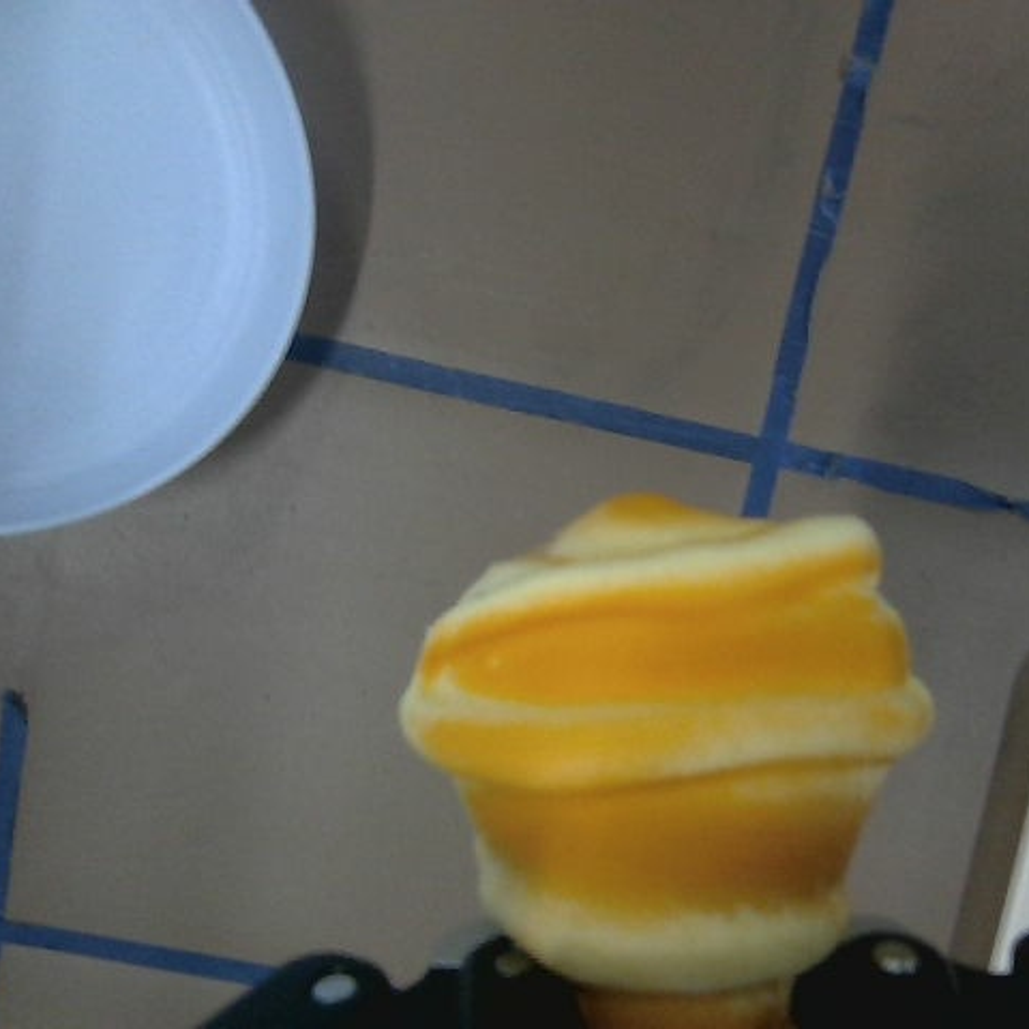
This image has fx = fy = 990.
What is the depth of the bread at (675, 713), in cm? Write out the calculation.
Physical size ~ 6.3 cm
Opposite edges: (586, 516), (797, 982)
Size in pixels = sqrt((797 - 586)**2 + (982 - 516)**2) = 512 px
Depth = focal length * physical size / size in pixels = 990 * 6.3 / 512 = 12.2 cm
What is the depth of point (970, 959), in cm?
39.7
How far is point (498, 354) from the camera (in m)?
0.346
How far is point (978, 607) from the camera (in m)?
0.372
